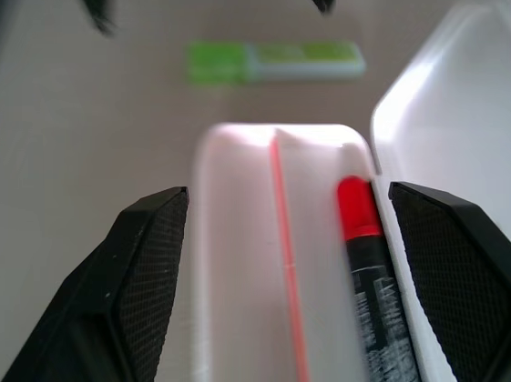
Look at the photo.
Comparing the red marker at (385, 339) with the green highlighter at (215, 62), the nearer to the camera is the red marker.
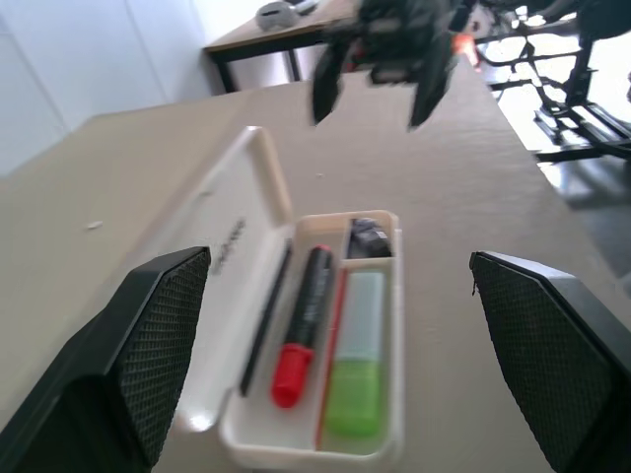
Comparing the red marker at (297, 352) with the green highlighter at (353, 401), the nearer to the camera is the green highlighter.
